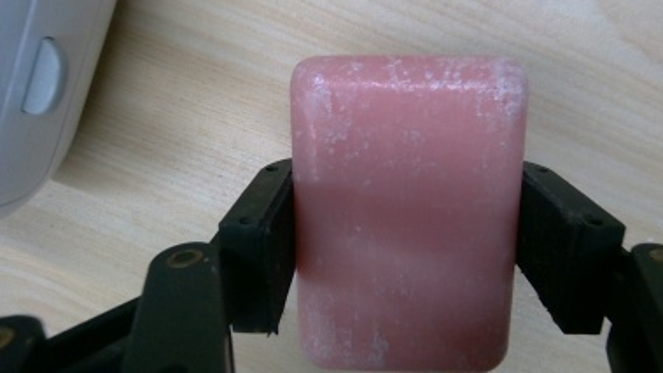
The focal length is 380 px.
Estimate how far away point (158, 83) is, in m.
0.139
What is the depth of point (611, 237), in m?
0.069
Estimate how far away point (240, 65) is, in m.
0.136
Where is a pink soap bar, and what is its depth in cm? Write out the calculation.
Location: (408, 123)
Edges: (296, 213), (516, 213)
Apparent span = 516 - 296 = 220 px
Physical span ≈ 4.7 cm
Distance from the camera = focal length * physical span / apparent span = 380 * 4.7 / 220 = 8.1 cm
